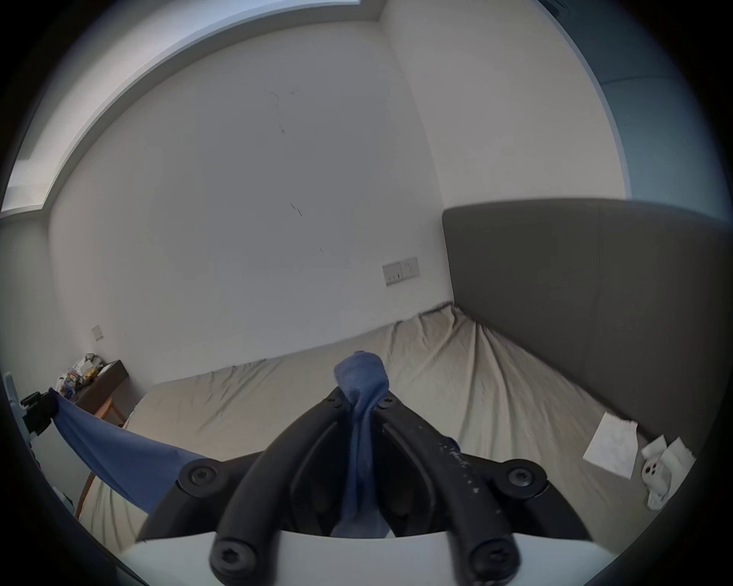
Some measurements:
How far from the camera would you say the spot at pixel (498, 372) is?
Approx. 57.0 centimetres.
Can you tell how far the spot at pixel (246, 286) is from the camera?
Approx. 89.9 centimetres.
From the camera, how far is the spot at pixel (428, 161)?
Approx. 90.3 centimetres.
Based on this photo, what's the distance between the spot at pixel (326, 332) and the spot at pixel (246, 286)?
Approx. 44.4 centimetres.
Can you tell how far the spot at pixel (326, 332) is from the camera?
Approx. 103.1 centimetres.
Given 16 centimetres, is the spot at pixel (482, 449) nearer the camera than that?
No.
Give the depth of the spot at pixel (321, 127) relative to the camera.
Approx. 77.8 centimetres.
